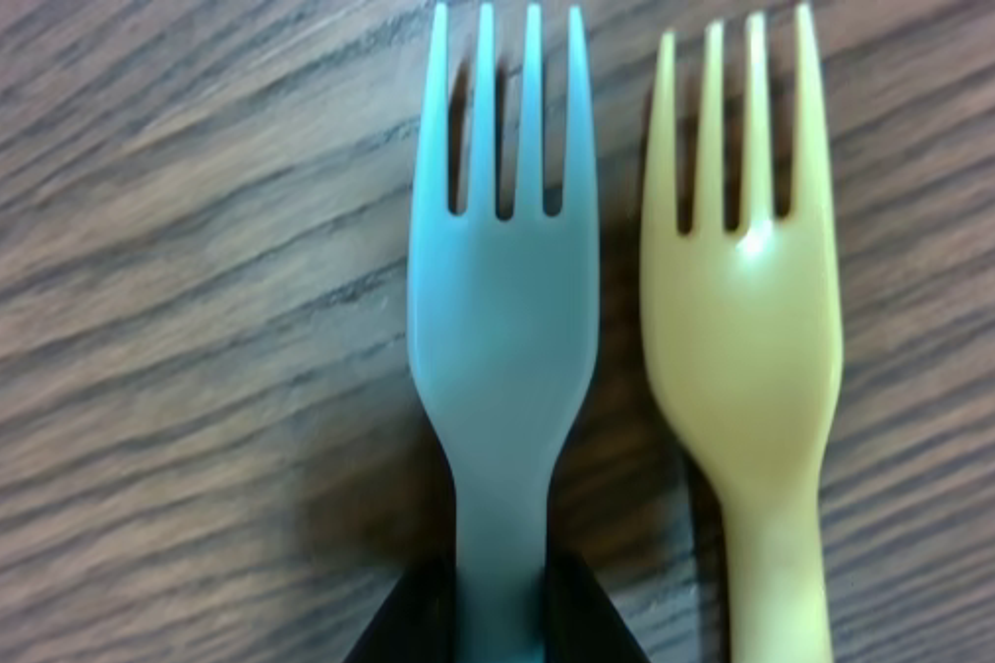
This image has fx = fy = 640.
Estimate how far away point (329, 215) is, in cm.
8.9
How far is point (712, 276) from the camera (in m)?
0.08
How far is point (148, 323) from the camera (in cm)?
9.3
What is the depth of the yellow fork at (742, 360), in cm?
7.9
